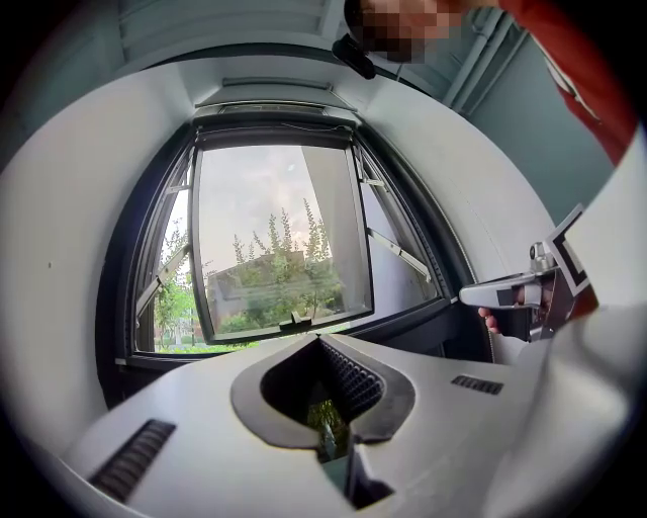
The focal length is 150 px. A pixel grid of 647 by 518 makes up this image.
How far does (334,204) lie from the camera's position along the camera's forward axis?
616 mm

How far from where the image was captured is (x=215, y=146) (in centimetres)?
46.4

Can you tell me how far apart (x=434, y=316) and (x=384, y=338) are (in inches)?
5.32

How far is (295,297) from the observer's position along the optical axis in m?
0.57

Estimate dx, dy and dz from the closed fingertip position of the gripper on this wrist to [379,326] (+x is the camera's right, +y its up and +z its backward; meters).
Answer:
(0.086, -0.059, -0.123)

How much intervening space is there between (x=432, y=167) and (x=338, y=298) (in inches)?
22.39

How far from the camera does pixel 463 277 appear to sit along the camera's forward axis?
0.30 metres

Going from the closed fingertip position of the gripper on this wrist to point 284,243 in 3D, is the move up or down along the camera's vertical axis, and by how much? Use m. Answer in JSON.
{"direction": "up", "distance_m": 0.109}

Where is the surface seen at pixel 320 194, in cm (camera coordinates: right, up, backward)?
(-0.8, 26.0, -60.0)

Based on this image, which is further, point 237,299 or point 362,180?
point 362,180

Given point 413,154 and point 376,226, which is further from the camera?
point 376,226

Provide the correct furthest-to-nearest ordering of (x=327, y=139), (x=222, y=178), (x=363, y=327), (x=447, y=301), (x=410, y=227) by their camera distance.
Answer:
(x=327, y=139) → (x=222, y=178) → (x=410, y=227) → (x=447, y=301) → (x=363, y=327)

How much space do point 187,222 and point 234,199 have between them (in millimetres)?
185

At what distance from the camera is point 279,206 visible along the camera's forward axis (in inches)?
21.73

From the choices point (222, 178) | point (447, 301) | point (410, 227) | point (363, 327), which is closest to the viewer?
point (363, 327)

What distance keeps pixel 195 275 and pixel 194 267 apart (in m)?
0.03

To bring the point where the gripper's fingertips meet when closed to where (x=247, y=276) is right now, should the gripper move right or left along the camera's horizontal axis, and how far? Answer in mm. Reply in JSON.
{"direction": "left", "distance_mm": 280}

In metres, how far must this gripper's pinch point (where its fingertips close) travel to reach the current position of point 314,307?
0.50

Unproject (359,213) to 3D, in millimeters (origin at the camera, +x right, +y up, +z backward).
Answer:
(154, 187, -624)

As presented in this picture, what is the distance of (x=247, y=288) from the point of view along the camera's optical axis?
0.52 metres

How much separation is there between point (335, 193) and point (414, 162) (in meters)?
0.33

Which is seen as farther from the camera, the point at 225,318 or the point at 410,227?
the point at 225,318

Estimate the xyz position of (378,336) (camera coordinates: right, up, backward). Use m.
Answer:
(0.089, -0.125, -0.223)

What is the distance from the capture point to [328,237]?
0.61 meters

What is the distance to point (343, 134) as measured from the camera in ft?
1.86

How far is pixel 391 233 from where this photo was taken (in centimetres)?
51.7

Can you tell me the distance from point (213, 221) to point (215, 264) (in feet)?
0.52
